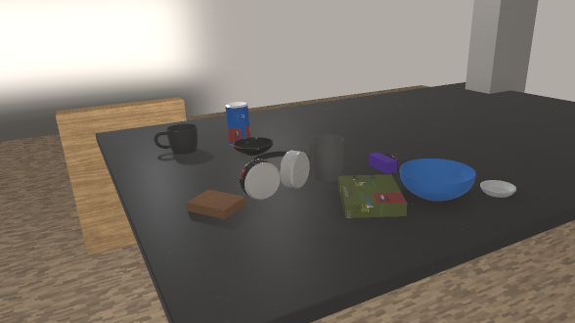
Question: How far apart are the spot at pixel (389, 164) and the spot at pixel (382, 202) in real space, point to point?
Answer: 24 centimetres

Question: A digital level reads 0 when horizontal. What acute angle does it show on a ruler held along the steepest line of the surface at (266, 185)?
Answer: 90°

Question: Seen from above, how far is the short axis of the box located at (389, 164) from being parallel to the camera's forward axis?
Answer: 65°

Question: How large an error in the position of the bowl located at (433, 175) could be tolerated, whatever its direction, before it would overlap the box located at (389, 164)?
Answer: 8 centimetres

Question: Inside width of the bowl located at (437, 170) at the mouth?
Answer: 15 centimetres

